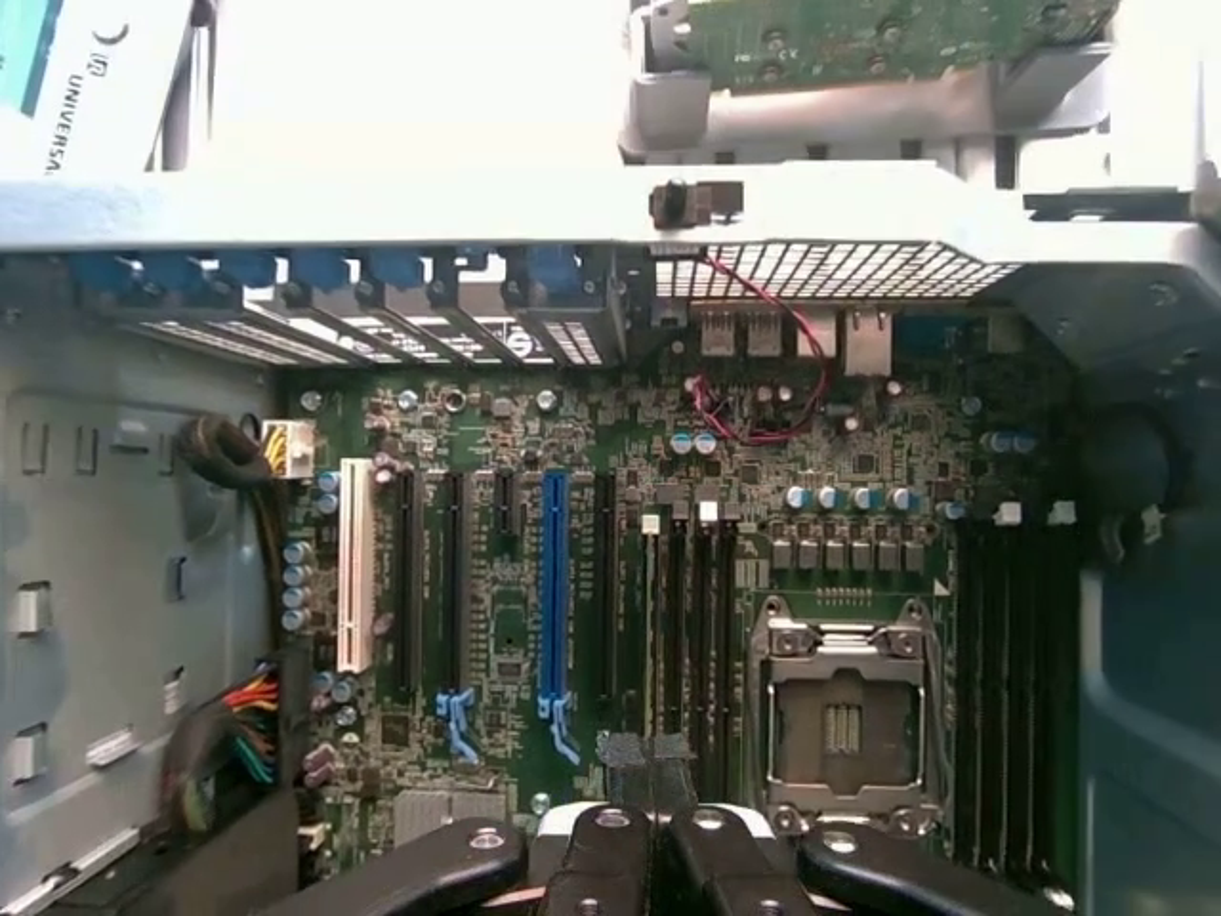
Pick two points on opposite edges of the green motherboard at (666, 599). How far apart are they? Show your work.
Physical size ~ 30.1 cm
Edge pixels: (311, 599), (1050, 599)
Size in pixels = 1050 - 311 = 739 px
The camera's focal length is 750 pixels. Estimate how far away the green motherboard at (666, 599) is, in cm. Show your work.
Distance = focal length * physical size / size in pixels = 750 * 30.1 / 739 = 30.5 cm
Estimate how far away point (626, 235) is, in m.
0.159
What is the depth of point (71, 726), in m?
0.212
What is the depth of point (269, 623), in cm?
31.9
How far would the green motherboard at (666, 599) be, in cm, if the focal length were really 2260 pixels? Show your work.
Distance = focal length * physical size / size in pixels = 2260 * 30.1 / 739 = 92.1 cm
